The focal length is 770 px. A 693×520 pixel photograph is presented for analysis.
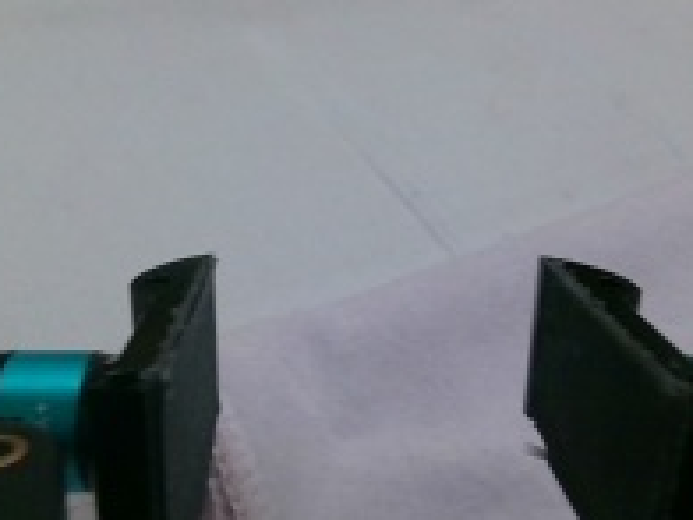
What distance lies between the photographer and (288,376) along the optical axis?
0.169m

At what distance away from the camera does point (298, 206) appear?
0.701 feet

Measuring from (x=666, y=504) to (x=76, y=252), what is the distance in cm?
14.4

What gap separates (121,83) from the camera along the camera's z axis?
232 mm

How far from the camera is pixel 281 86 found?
0.254 m

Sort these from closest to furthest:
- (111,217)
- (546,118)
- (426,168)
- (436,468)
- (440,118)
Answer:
(436,468)
(111,217)
(426,168)
(440,118)
(546,118)

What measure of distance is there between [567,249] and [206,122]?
0.114m

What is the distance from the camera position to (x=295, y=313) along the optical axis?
7.22 inches

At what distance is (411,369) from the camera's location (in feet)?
0.599

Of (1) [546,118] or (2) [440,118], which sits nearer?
(2) [440,118]

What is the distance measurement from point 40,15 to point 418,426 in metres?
0.180

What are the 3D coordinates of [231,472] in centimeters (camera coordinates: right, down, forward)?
(-2.0, 3.7, 13.3)

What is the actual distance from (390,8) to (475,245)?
141 mm

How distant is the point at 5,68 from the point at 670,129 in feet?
0.805

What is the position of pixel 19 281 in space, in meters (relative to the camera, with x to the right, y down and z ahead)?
(-0.073, 0.005, 0.168)

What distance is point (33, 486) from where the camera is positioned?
2.37 inches

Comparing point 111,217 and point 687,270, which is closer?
point 111,217

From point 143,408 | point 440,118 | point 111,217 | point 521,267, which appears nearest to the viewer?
point 143,408

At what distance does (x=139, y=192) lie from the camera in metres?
0.199

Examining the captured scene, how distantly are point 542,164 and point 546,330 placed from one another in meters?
0.175

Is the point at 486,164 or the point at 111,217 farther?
the point at 486,164

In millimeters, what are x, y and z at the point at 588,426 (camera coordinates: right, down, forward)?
(27, 19, 88)

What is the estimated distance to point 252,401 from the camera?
6.34 inches
